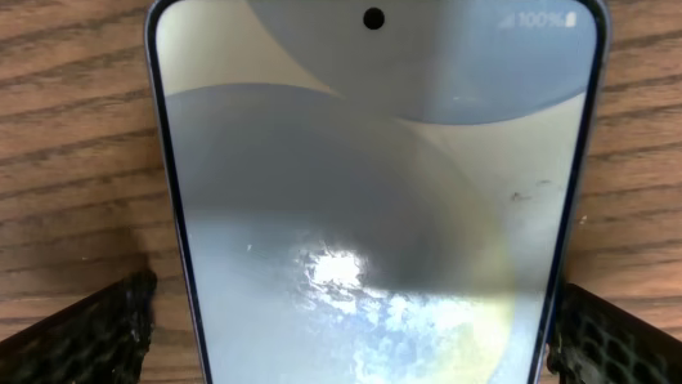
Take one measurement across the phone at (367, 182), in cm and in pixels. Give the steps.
True size ~ 7.8 cm
Edge pixels: (169, 182), (578, 182)
Size in the image = 578 - 169 = 409 px
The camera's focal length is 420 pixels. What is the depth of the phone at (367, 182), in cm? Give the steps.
Depth = focal length * true size / size in the image = 420 * 7.8 / 409 = 8.0 cm
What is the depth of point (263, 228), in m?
0.08
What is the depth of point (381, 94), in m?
0.07
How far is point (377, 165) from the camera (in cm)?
7.8
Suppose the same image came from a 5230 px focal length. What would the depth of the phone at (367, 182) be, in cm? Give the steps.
Depth = focal length * true size / size in the image = 5230 * 7.8 / 409 = 99.7 cm
